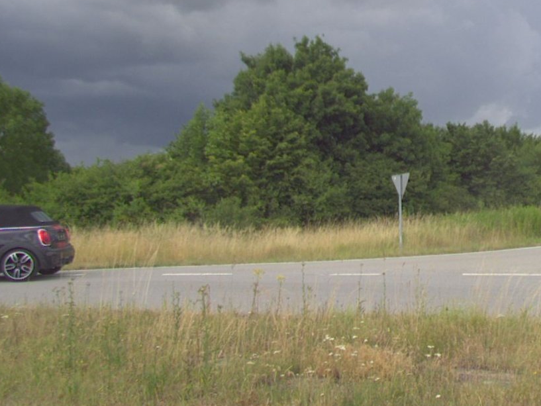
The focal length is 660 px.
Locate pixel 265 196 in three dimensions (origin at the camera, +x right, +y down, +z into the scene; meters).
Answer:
(-0.17, -0.28, 29.84)

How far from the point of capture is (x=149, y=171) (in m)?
30.8

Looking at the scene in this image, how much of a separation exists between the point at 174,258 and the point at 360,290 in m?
9.01

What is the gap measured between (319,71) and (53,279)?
22.4 m

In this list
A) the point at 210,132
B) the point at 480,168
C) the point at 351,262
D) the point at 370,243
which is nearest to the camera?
the point at 351,262

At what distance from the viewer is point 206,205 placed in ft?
98.9

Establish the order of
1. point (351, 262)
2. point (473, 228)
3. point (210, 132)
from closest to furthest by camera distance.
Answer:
1. point (351, 262)
2. point (473, 228)
3. point (210, 132)

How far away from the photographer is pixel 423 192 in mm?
31372

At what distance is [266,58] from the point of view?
35213 millimetres

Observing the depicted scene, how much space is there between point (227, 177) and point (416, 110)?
10843mm

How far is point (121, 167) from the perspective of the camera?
30.8 metres

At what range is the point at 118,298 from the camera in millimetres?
10424

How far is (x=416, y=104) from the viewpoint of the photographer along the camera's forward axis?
35041 mm

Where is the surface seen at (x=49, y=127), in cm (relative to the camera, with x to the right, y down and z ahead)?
(-1080, -370, 3572)

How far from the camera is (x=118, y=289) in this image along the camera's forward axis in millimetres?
11700

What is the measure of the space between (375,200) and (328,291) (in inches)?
843

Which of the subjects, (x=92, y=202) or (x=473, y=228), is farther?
(x=92, y=202)

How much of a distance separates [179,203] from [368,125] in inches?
457

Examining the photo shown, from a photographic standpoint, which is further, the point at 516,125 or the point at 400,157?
the point at 516,125

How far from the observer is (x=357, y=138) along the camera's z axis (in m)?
35.5

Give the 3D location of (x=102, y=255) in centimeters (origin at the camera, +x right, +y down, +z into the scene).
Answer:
(-314, 97, 1359)

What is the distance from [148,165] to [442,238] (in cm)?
1492

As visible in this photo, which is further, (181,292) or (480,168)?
(480,168)
